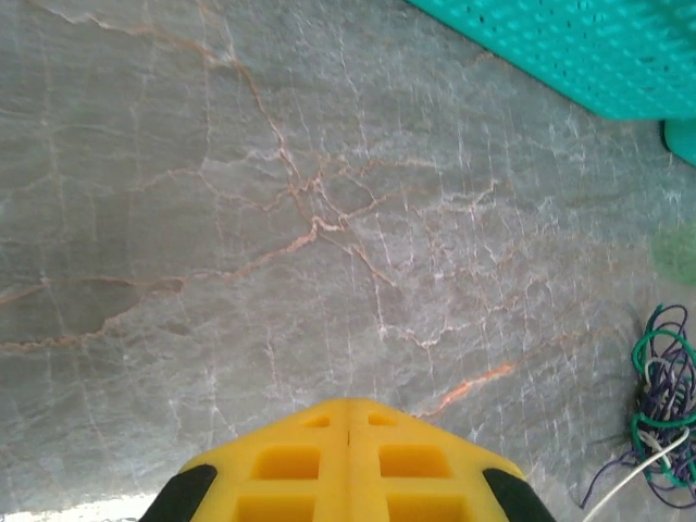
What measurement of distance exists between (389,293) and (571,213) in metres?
0.14

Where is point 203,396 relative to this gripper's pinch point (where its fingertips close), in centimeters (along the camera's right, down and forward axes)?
(-4.7, 1.0, 4.8)

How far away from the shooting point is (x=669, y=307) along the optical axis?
1.049ft

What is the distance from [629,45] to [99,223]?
20.9cm

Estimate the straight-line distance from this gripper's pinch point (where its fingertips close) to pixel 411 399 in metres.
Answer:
0.10

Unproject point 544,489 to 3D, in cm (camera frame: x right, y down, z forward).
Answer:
(11.3, 12.8, 23.7)

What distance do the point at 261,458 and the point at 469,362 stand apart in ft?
0.52

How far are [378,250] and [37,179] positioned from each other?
120 mm

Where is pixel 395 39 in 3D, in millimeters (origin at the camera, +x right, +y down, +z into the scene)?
(23, -98, 187)

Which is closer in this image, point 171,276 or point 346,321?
point 171,276

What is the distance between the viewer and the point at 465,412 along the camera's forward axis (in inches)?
8.12

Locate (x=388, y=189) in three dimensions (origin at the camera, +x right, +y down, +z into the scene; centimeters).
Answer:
(2.0, -3.1, 18.4)

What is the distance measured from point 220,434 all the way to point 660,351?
31.8 centimetres

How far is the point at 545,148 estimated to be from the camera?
0.24m

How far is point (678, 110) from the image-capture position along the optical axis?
0.22 metres

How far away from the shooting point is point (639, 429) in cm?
28.4

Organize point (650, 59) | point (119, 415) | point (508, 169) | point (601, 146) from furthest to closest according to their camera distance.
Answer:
1. point (601, 146)
2. point (508, 169)
3. point (650, 59)
4. point (119, 415)

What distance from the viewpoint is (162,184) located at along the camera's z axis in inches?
5.36

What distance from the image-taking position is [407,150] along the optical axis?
189mm

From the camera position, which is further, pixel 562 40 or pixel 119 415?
pixel 562 40

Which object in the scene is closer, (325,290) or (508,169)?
(325,290)

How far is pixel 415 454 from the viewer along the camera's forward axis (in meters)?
0.07

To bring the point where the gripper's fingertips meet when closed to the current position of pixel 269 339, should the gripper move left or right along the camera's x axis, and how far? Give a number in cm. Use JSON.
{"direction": "left", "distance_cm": 2.8}

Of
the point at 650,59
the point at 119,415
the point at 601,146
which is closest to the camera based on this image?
the point at 119,415

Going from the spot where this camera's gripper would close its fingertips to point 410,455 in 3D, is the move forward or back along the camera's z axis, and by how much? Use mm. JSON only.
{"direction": "back", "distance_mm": 22}

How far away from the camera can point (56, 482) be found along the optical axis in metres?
0.12

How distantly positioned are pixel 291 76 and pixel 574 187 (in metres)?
0.19
